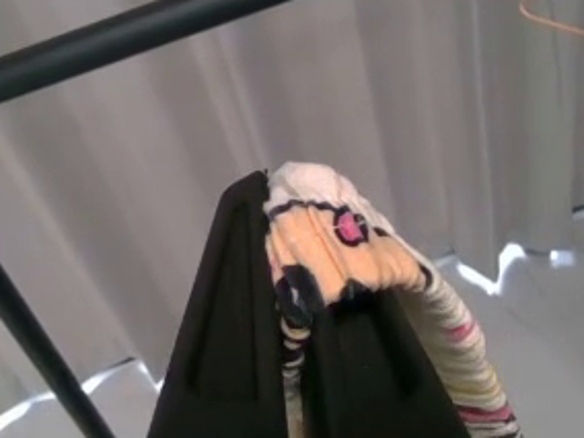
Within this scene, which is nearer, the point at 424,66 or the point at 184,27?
the point at 184,27

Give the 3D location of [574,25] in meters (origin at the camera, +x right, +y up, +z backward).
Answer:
(0.514, 0.356, -1.287)

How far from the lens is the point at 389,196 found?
150.0 cm

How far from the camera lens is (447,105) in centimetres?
137.5

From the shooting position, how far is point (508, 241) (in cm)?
163.0

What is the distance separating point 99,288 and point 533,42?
3.238 feet

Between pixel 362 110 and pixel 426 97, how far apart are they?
0.132 meters

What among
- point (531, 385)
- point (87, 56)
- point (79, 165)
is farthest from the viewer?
point (531, 385)

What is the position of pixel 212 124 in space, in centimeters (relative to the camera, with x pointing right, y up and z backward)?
(-15.3, 18.0, -127.3)

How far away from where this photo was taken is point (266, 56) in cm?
120.7

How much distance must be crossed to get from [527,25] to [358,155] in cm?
39.1

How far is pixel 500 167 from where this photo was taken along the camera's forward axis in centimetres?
147.3

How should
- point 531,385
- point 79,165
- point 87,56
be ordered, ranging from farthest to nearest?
point 531,385
point 79,165
point 87,56

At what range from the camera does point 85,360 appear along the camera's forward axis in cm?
157.6

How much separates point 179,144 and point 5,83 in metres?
0.960

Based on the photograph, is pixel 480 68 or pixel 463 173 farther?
pixel 463 173

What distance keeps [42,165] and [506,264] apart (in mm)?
1085

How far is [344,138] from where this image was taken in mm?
1370

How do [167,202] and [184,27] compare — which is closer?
[184,27]

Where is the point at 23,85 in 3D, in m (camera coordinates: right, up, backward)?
(-0.135, 0.067, -0.325)

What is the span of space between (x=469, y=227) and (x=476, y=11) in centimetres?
52.6

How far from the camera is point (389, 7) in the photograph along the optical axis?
3.966 feet

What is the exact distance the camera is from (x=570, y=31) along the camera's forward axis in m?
1.256
